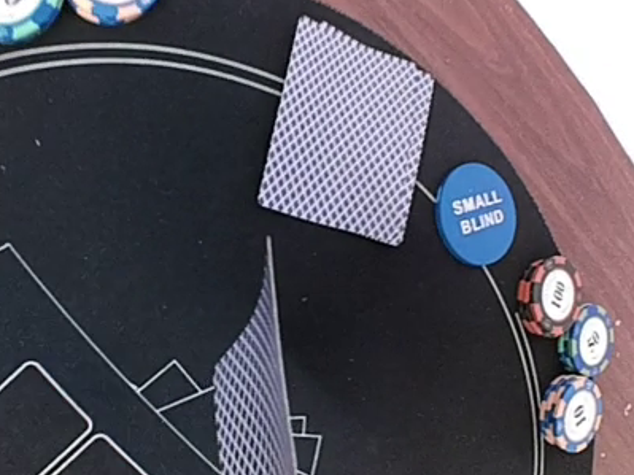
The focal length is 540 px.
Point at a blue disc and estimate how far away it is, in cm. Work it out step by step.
Position in the image: (477, 213)
Edge pixels: (475, 162), (475, 266)
Size in the image = 266 - 162 = 104 px
True size ≈ 4.9 cm
Depth = focal length · true size / size in the image = 540 · 4.9 / 104 = 25.4 cm
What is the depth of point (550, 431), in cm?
24.2
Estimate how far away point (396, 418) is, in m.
0.219
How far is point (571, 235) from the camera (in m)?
0.278
